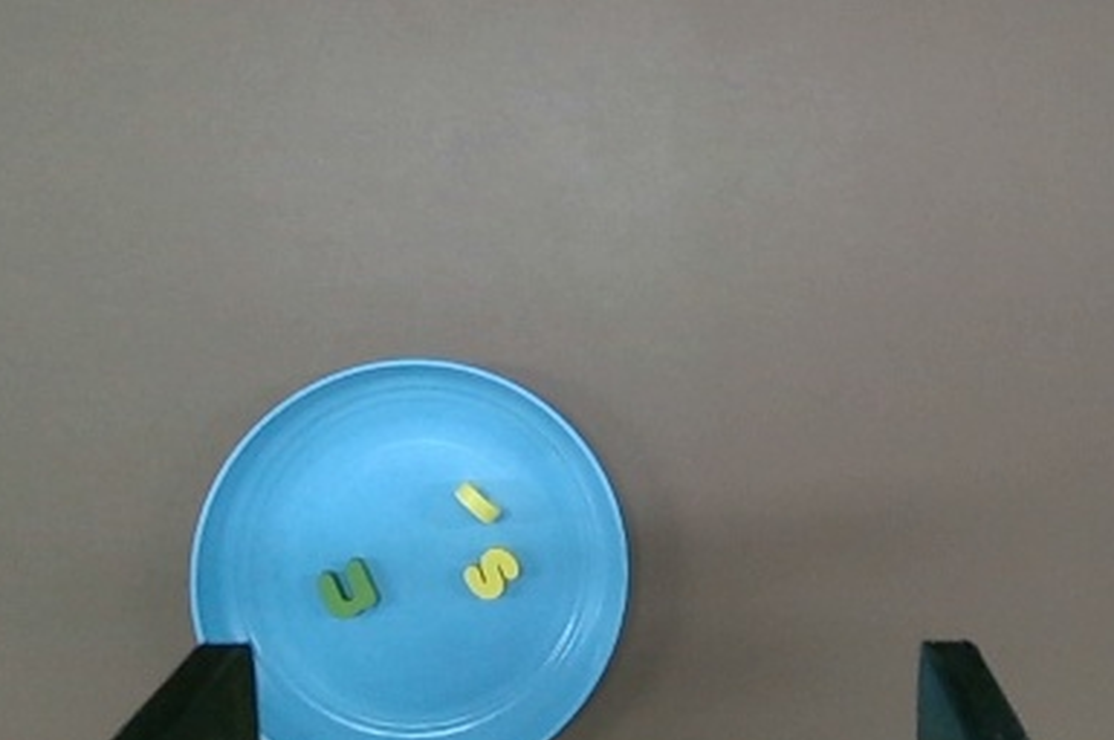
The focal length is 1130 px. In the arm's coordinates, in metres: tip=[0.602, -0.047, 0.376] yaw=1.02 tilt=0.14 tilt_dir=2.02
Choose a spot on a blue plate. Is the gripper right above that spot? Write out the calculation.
Blue plate: at (432, 689)
Where the gripper would land: (585, 392)
Error right in the image: about -0.076 m
Error up in the image: about -0.137 m
Image right, in the arm's axes = (cos(yaw), sin(yaw)) = (cos(1.02), sin(1.02)) = (0.523, 0.852)
Image up, in the arm's axes = (-sin(yaw), cos(yaw)) = (-0.852, 0.523)
Move = error right * image right + error up * image up = -0.076 * (0.523, 0.852) + (-0.137) * (-0.852, 0.523) = (0.077, -0.136) m
Goal = tip + move = (0.602, -0.047) + (0.077, -0.136) = (0.679, -0.183) m
Length of the move = sqrt(0.077^2 + (-0.136)^2) = 0.156 m
Lined up (within 0.02 m)? 0.156 >= 0.02, so no
